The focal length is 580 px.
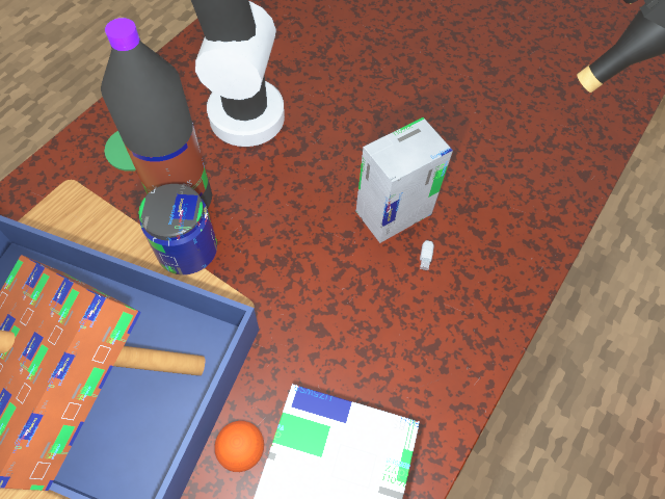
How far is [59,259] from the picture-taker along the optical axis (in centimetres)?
80.5

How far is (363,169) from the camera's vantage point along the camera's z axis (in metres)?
0.764

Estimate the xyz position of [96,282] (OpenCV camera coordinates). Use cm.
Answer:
(-32.2, 4.4, 79.5)

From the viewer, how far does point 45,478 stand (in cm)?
59.7

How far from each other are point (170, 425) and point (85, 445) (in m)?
0.100

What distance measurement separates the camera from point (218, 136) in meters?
0.916

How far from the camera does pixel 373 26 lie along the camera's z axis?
1054 mm

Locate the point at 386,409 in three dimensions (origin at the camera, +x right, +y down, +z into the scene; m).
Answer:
(0.068, 0.201, 0.726)

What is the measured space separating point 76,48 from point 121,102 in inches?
65.74

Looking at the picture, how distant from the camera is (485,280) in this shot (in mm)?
815

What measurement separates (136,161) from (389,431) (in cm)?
44.9

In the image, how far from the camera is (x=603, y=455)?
144.4 cm

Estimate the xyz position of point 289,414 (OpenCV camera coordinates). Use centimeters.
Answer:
(-4.9, 18.6, 65.5)

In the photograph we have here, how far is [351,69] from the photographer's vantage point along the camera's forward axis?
1.002 metres

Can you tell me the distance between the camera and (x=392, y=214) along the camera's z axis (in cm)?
78.2

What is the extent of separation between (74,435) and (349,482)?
0.965 feet

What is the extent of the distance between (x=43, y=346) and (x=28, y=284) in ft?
0.312
